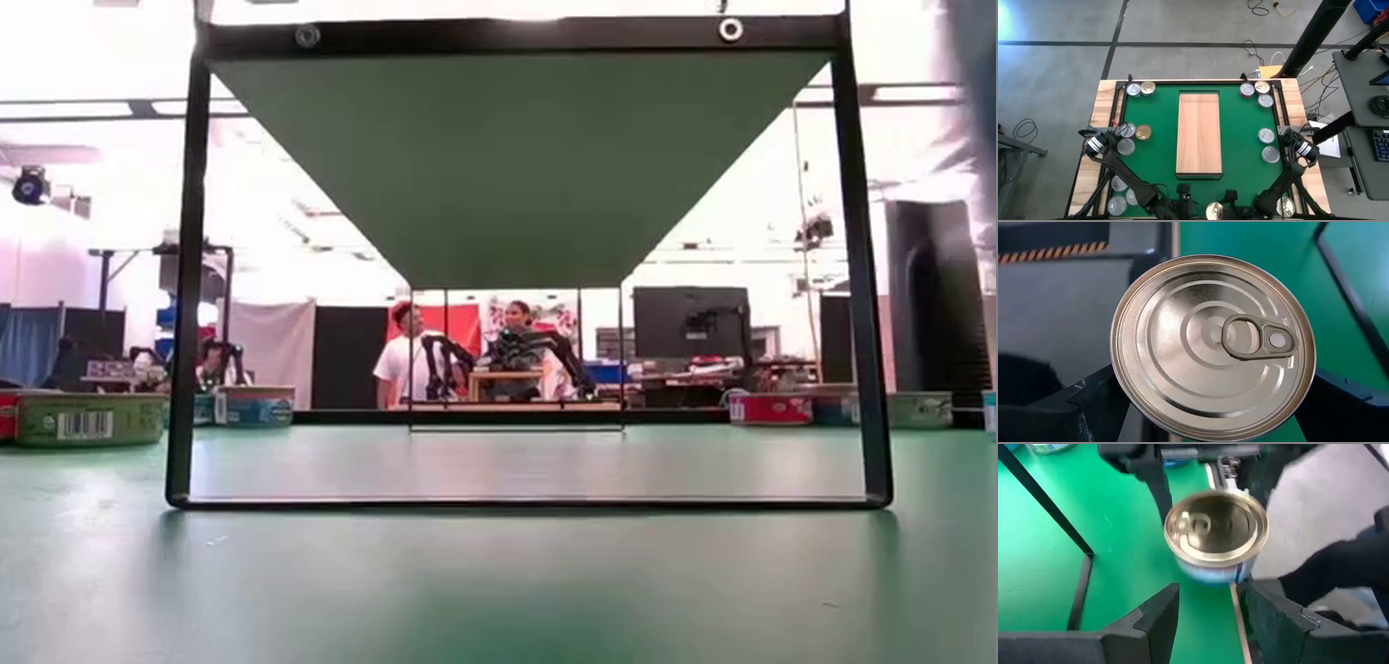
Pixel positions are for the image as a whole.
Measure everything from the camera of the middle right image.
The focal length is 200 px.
To point directly at the gold-topped can at [1213, 346], which way does the arm need to shift in the wrist camera view, upward or downward?
a) up b) down
a

